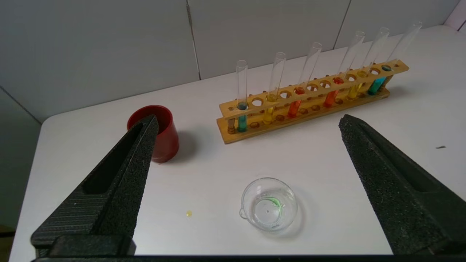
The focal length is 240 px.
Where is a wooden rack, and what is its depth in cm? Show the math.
Location: (313, 109)
Opposite edges: (218, 125), (408, 70)
Size in pixels = sqrt((408 - 218)^2 + (125 - 70)^2) = 198 px
Real size ≈ 41.8 cm
Distance = focal length * real size / size in pixels = 240 * 41.8 / 198 = 50.7 cm
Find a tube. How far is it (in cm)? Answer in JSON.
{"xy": [316, 48], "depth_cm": 37.8}
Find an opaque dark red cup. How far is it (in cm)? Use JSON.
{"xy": [167, 145], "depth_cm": 43.3}
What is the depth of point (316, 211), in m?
0.398
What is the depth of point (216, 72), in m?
0.625
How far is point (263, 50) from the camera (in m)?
0.618
